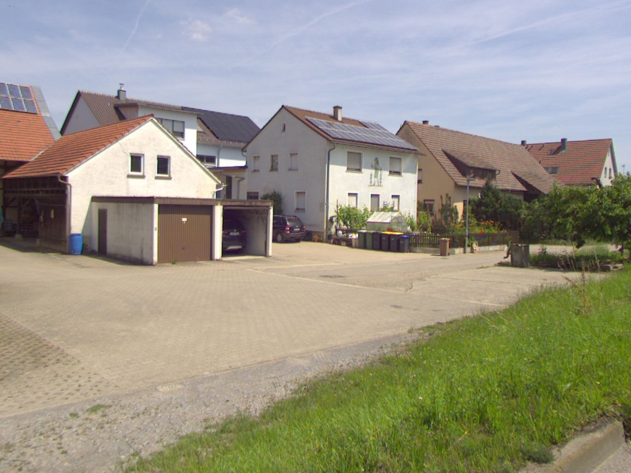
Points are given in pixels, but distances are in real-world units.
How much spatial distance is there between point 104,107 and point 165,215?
22.8m

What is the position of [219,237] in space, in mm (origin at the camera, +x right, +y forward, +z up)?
(-3994, 21347, -48)

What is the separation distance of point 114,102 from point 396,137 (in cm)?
2249

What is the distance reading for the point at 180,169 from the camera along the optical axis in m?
26.5

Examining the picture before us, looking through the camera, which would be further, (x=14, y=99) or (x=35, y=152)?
(x=14, y=99)

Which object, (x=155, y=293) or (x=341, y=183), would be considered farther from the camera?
(x=341, y=183)

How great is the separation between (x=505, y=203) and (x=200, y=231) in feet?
94.5

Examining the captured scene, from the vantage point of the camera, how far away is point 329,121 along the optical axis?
37711 millimetres

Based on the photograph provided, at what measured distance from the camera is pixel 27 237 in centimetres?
3065

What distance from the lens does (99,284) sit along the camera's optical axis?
45.8ft

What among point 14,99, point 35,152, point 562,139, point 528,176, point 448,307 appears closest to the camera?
point 448,307

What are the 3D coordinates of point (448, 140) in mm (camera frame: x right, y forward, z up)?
(12933, 51449, 9059)

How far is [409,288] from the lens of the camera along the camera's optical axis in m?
15.2

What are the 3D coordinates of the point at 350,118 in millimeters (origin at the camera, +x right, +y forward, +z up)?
(2817, 42007, 9196)

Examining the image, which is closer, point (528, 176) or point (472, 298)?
point (472, 298)

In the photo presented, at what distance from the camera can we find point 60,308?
1005 centimetres

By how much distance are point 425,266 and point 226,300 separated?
40.6ft

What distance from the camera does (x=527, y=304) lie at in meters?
10.7

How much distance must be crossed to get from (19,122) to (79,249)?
53.4 ft

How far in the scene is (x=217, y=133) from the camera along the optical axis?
4336 centimetres

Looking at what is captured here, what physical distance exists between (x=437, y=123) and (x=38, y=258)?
141 feet

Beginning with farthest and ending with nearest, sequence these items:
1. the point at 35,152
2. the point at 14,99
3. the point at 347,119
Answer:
the point at 347,119, the point at 14,99, the point at 35,152

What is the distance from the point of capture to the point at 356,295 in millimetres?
13170
